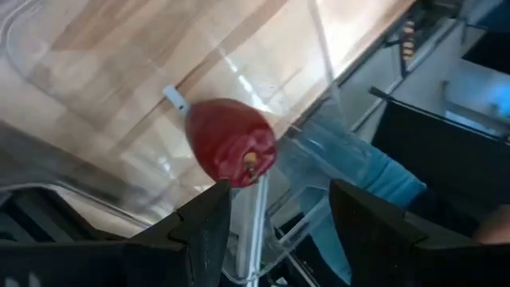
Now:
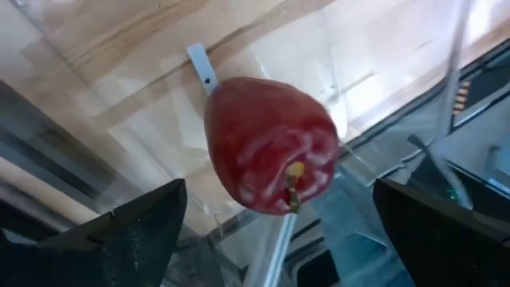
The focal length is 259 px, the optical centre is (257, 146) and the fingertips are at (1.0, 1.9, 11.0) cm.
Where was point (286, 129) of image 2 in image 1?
[238, 136]
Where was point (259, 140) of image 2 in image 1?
[224, 146]
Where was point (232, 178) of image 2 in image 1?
[213, 171]
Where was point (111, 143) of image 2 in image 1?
[124, 166]
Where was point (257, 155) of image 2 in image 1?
[225, 155]
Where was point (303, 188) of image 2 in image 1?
[258, 167]
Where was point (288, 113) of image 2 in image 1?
[237, 126]
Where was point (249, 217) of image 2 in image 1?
[235, 192]
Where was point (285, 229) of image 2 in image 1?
[261, 193]
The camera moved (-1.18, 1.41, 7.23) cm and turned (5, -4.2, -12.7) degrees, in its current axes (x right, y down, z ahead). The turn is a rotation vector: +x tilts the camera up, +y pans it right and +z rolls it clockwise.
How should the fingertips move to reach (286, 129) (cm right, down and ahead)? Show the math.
In image 1: (238, 136)
Lens distortion: small
With the camera's turn undone = (238, 136) rotated by (-5, 4.2, 12.7) degrees = (257, 157)
Shift in x = 257 - 286 = -29 px
Pixels from centre = 257 - 257 = 0 px
Depth = (focal length * move right - pixels from centre * move ahead) / shift = (259 * (-1.18) - 0 * 7.23) / (-29) = (-305.62 - 0) / (-29) = -305.62 / (-29) = 10.5 cm
Right of the camera = (x - centre x) * depth / focal length = (286 - 257) * 10.5 / 259 = 1.2 cm
Down from the camera = (y - centre y) * depth / focal length = (129 - 146) * 10.5 / 259 = -0.7 cm
Offset = (right, down, depth) - fingertips = (1.2, -0.7, 10.5) - (1.0, 1.9, 11.0) = (0.2, -2.6, -0.5) cm
Is that point where the fingertips would close? no
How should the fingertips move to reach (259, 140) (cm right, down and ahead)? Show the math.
In image 1: (224, 146)
Lens distortion: small
With the camera's turn undone = (224, 146) rotated by (-5, 4.2, 12.7) degrees = (241, 163)
Shift in y = 163 - 140 = 23 px
Pixels from centre = 163 - 146 = 17 px
Depth = (focal length * move down - pixels from centre * move ahead) / shift = (259 * 1.41 - 17 * 7.23) / 23 = (365.19 - 122.91) / 23 = 242.28 / 23 = 10.5 cm
Right of the camera = (x - centre x) * depth / focal length = (259 - 257) * 10.5 / 259 = 0.1 cm
Down from the camera = (y - centre y) * depth / focal length = (140 - 146) * 10.5 / 259 = -0.2 cm
Offset = (right, down, depth) - fingertips = (0.1, -0.2, 10.5) - (1.0, 1.9, 11.0) = (-0.9, -2.1, -0.5) cm
Is that point where the fingertips would close? no
